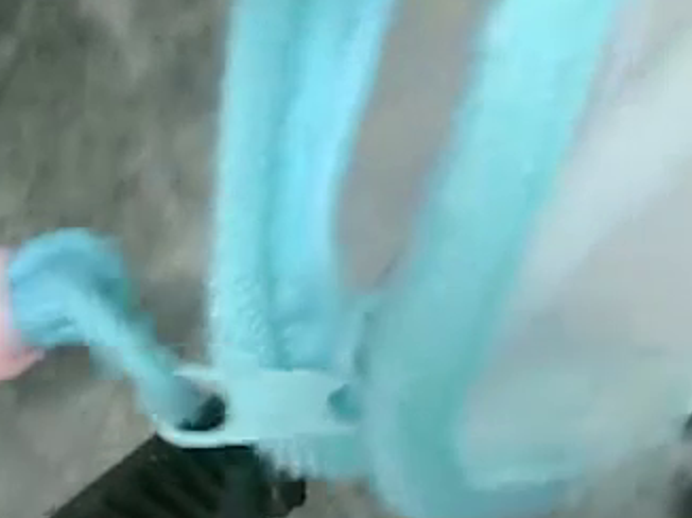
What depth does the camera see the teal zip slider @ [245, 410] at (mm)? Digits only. 105
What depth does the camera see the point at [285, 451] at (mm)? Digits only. 111
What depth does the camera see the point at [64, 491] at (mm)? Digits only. 162
